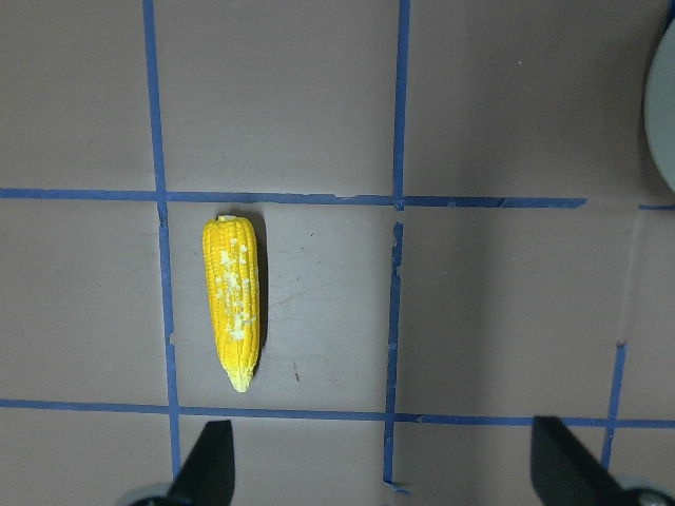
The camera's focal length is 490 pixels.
How far is the fingertip position from the corn? Measure in centimetres.
Answer: 32.5 cm
